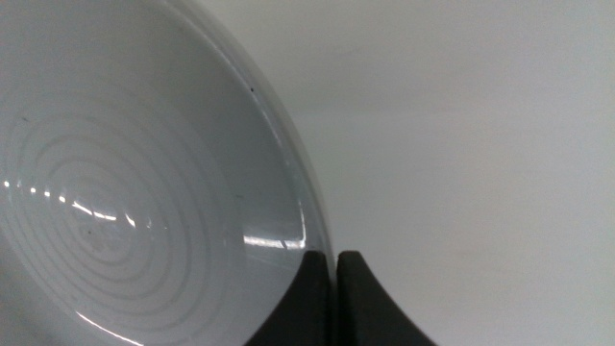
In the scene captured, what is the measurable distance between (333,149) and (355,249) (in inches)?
2.54

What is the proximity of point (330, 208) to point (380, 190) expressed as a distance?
34mm

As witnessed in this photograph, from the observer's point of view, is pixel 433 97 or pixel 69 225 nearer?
pixel 69 225

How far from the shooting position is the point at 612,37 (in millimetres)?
224

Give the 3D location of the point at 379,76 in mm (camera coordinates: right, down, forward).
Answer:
(47, -60, 263)

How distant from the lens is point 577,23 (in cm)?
22.9

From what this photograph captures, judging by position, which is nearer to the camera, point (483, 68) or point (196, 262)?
point (196, 262)

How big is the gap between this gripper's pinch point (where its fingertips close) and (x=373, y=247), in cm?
15.6

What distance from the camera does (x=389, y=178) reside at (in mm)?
264

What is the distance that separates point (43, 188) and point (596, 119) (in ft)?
0.843

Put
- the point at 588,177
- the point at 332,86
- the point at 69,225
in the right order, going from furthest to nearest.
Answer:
1. the point at 332,86
2. the point at 588,177
3. the point at 69,225

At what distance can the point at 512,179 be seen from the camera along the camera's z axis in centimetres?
24.3

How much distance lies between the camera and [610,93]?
22.6 cm

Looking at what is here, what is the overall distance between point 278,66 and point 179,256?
6.84 inches

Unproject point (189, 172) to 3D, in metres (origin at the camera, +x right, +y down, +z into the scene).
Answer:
(-0.033, -0.001, 0.129)

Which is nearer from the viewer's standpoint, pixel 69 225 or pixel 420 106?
pixel 69 225

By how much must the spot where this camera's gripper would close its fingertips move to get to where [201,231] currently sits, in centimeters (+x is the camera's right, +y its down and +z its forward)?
(-3.8, -1.5, 1.6)

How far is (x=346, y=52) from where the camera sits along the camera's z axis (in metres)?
0.268

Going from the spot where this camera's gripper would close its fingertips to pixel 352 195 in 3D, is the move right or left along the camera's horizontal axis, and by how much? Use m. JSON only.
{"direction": "right", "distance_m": 0.025}

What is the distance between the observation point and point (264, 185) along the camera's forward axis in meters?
0.125

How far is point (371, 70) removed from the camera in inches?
10.38

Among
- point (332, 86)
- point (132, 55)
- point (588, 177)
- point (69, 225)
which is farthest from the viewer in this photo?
point (332, 86)

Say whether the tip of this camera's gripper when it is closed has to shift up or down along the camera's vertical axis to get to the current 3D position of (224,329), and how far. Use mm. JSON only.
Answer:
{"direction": "down", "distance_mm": 19}

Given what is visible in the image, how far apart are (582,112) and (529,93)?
28 mm

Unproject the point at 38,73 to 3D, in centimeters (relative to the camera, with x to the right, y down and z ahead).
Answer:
(-7.9, -3.1, 13.1)

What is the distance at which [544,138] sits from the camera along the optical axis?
0.777 ft
